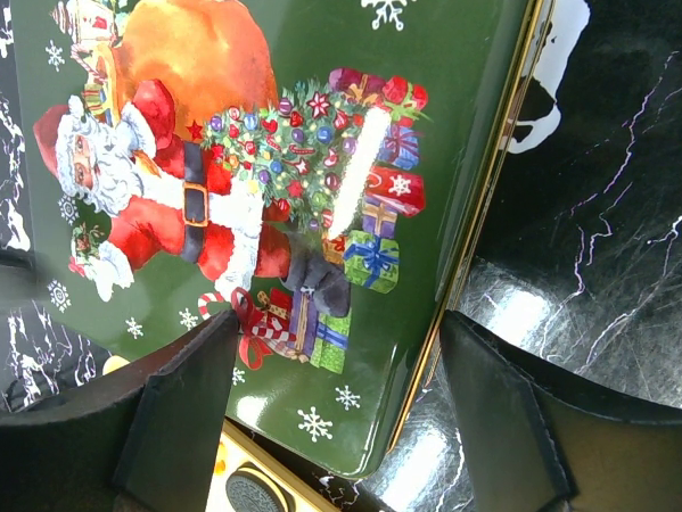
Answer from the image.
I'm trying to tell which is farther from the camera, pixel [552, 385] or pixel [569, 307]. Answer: pixel [569, 307]
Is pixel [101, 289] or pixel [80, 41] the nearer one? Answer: pixel [80, 41]
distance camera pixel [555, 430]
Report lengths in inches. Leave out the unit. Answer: 2.7
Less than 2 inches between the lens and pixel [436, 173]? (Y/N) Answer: N
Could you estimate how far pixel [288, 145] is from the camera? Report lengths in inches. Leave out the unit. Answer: 4.6
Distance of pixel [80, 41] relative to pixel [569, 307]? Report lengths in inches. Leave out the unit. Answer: 7.3
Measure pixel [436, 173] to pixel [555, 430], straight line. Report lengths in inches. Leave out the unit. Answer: 2.3
